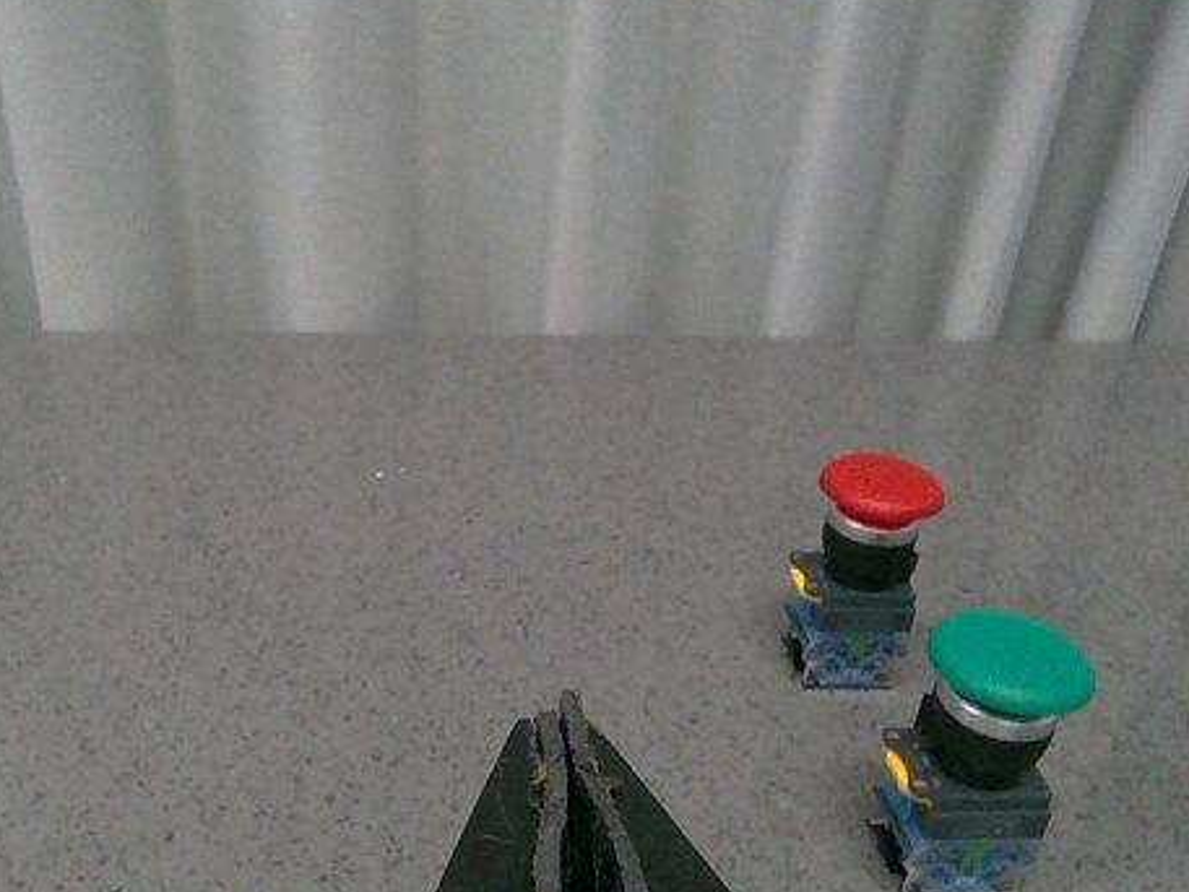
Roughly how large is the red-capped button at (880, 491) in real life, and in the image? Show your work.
Real size ≈ 3.7 cm
Opposite edges: (823, 491), (943, 491)
Apparent size = 943 - 823 = 120 px
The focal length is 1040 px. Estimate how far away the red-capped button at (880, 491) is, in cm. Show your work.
Distance = focal length × real size / apparent size = 1040 × 3.7 / 120 = 32.1 cm
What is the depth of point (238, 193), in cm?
63.6
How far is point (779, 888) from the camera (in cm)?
28.7
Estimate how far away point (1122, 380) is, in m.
0.61
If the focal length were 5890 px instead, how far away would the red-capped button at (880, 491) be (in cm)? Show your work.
Distance = focal length × real size / apparent size = 5890 × 3.7 / 120 = 181.6 cm
